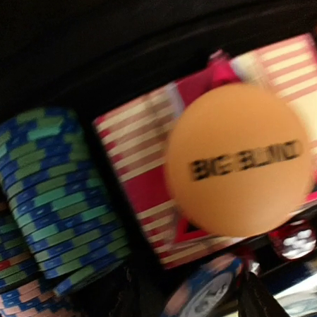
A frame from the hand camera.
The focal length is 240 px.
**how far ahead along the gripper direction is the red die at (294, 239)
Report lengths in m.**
0.007 meters

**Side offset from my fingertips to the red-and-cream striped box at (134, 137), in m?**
Left 0.019 meters

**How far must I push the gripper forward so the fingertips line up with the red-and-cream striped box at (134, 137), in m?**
0.016 meters

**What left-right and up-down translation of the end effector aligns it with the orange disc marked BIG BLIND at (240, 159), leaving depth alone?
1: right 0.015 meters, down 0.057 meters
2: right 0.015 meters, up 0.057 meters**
2

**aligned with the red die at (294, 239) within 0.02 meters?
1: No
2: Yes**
1

